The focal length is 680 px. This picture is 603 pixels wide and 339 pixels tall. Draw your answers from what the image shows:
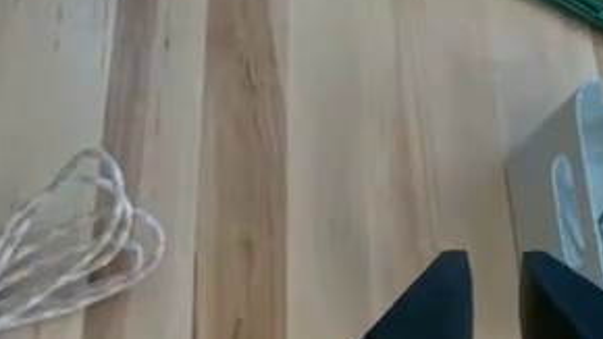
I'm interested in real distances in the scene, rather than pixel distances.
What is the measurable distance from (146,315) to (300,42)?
16.7cm

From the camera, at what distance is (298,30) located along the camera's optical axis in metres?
0.391

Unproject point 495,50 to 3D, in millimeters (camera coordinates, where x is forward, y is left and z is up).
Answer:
(428, -128, 78)

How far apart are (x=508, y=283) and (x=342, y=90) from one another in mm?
147

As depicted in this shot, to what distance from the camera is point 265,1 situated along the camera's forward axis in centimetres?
39.1

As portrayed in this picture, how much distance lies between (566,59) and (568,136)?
0.133 metres

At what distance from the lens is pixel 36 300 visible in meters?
0.308

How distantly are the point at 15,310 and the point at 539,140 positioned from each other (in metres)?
0.266

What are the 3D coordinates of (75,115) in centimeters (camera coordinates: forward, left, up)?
(34.2, 10.3, 2.6)

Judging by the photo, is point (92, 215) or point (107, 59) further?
point (107, 59)

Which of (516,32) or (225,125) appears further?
(516,32)

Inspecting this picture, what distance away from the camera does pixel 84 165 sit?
0.335 m

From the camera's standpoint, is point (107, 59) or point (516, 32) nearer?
point (107, 59)

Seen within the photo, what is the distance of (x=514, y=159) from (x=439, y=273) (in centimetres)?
31.7

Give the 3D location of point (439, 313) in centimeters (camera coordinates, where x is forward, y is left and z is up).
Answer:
(7.9, -1.7, -1.7)

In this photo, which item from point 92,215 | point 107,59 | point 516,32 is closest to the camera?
point 92,215

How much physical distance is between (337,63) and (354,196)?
8.0 cm

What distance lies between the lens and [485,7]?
17.24 inches

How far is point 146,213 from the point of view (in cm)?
32.3

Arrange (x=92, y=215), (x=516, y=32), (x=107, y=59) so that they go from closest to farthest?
1. (x=92, y=215)
2. (x=107, y=59)
3. (x=516, y=32)

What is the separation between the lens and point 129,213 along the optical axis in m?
0.299

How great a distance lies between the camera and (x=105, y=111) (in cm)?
34.6

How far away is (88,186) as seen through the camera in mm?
332
